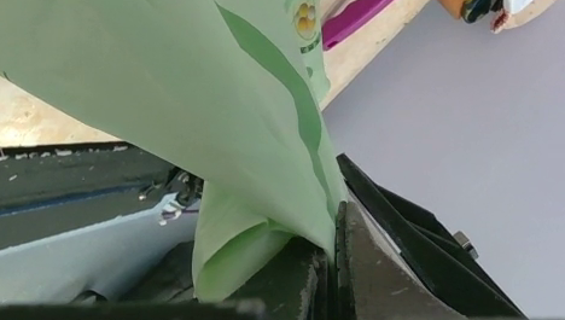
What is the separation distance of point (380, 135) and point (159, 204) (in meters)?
0.437

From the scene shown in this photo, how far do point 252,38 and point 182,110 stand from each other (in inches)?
1.74

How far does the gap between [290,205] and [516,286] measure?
0.872 meters

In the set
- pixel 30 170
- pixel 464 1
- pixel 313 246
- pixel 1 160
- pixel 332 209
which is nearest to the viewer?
pixel 313 246

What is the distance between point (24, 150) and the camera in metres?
0.383

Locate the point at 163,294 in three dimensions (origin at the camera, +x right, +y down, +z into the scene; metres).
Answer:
(-0.184, 0.210, 0.847)

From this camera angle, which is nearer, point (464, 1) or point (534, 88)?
point (464, 1)

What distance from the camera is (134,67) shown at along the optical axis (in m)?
0.115

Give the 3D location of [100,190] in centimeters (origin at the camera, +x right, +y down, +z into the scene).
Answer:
(-17.2, 2.8, 51.8)

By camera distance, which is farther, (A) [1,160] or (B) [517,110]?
(B) [517,110]

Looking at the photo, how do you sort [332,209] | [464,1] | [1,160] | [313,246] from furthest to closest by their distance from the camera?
[464,1] → [1,160] → [332,209] → [313,246]

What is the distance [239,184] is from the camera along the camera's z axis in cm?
11.3

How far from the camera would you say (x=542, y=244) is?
2.739 feet

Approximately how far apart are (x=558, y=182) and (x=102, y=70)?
86.0 centimetres

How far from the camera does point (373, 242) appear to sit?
0.107 m

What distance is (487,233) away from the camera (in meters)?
0.870

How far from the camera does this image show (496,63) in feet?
2.758

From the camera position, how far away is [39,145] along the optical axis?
390 mm

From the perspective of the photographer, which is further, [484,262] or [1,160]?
[484,262]

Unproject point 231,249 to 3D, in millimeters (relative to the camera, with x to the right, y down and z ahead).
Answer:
(-11, 19, 115)

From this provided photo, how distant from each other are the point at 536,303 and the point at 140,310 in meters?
0.949

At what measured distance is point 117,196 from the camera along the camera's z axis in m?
0.544

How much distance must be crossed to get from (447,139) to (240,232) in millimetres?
826
